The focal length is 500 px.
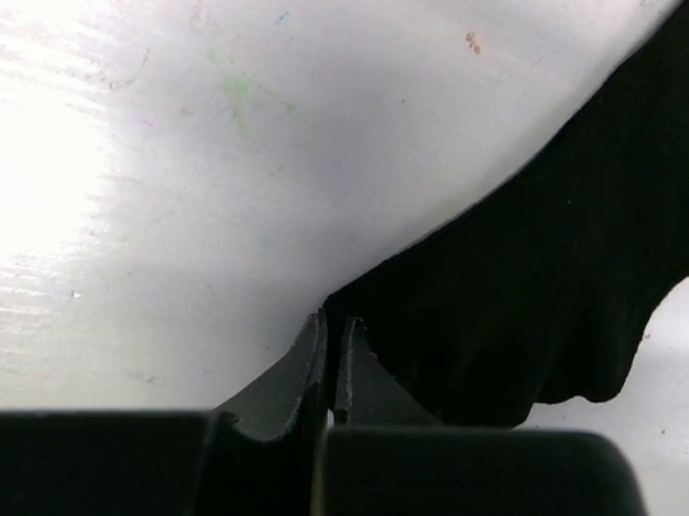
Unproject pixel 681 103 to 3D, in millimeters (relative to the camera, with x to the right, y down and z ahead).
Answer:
(107, -49, 154)

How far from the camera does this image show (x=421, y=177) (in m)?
0.146

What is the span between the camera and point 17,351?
133 mm

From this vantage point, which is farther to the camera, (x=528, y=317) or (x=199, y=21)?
(x=528, y=317)

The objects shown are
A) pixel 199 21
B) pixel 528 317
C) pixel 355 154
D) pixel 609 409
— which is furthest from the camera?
pixel 609 409

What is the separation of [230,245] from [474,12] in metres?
0.090

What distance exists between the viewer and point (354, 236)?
14.7 centimetres

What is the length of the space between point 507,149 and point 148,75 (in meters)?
0.100

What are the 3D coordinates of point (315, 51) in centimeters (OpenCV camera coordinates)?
(-0.7, -5.1, 12.4)

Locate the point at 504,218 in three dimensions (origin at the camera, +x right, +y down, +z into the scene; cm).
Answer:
(5.0, -1.2, 15.6)

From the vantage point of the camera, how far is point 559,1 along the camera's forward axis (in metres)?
0.136

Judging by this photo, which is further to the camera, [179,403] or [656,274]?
[656,274]

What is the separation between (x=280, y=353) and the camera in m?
0.156

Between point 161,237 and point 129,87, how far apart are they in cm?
3.7

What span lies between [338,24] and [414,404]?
92 mm

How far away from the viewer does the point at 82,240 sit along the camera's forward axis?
127 millimetres

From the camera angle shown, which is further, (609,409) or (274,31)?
(609,409)

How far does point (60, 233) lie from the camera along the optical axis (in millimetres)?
125

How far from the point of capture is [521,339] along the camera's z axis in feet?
0.576

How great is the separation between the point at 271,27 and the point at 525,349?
13.4 centimetres

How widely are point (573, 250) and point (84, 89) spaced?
0.491ft

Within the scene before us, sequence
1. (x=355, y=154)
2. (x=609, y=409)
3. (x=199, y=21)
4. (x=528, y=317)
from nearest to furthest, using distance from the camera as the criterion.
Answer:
(x=199, y=21)
(x=355, y=154)
(x=528, y=317)
(x=609, y=409)

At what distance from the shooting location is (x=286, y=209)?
13.8cm
